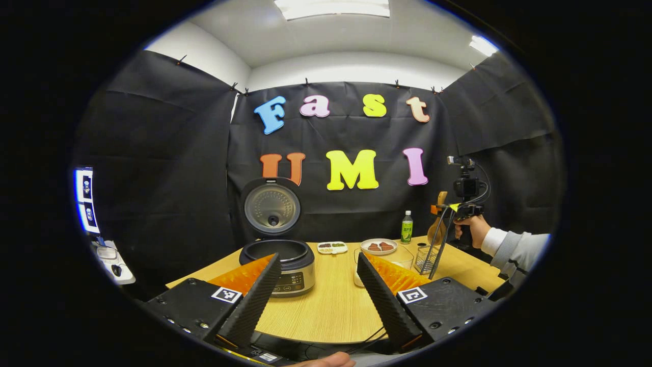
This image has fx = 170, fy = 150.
Give the depth of pixel [400, 72] relative to the camera. 113.0 centimetres
how far away is pixel [350, 246] from pixel [420, 116] 122.5 centimetres
Which of these two is further from the camera: pixel [377, 100], pixel [350, 246]? pixel [377, 100]
Quick one: depth of pixel [254, 151]? 109.3 centimetres
Estimate the distance from the camera to pixel [333, 276]. 49.9 centimetres
What's the distance to pixel [420, 116] from the camera position? 104.9 centimetres
distance from camera to pixel [232, 208]? 104.2 centimetres
Roughly how far is pixel [232, 208] from pixel [254, 151] in the actual scene? 50.2 centimetres
